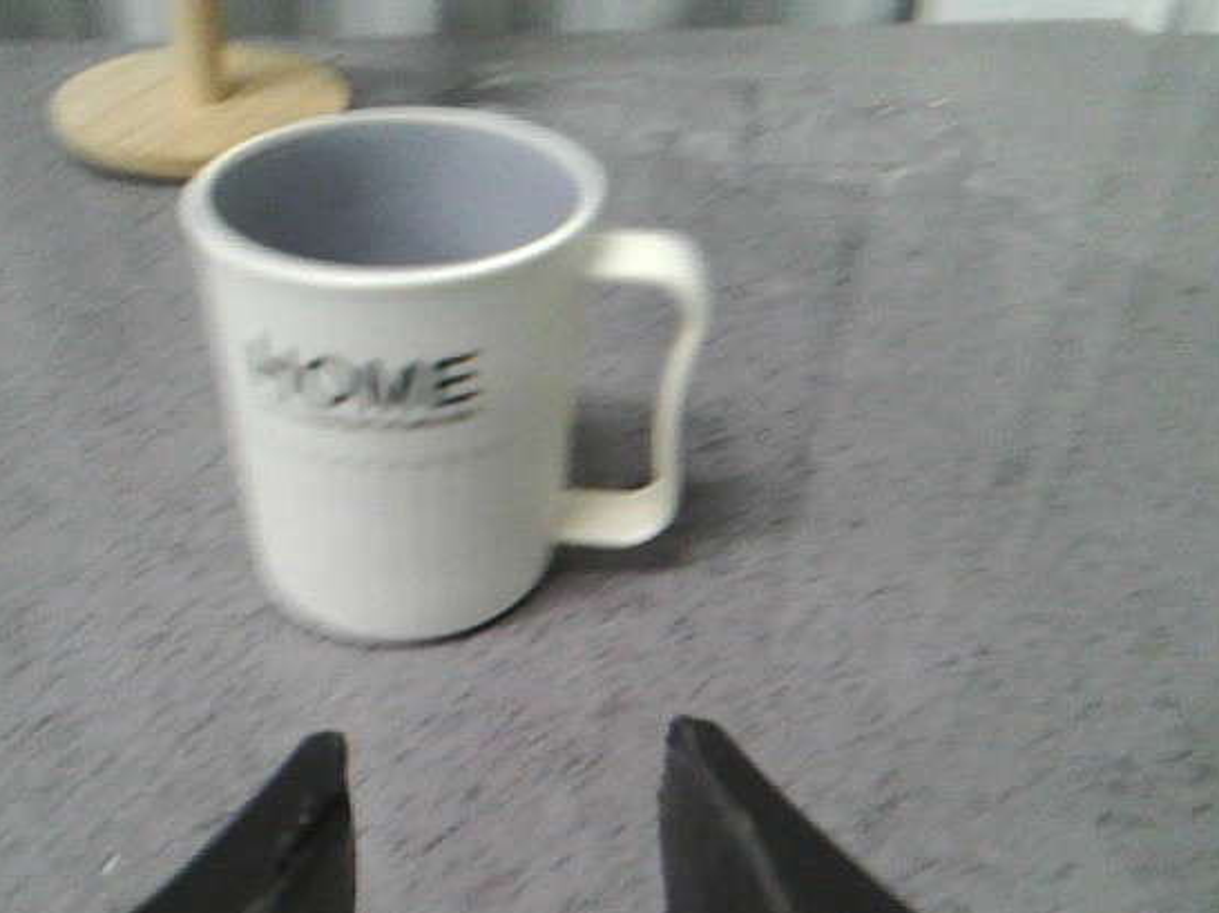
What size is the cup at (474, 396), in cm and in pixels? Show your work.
Actual size ~ 11.7 cm
Edges: (413, 108), (517, 599)
Size in the image = sqrt((517 - 413)**2 + (599 - 108)**2) = 502 px
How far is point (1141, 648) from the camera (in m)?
0.263
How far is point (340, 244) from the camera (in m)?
0.262
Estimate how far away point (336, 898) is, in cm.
10.0
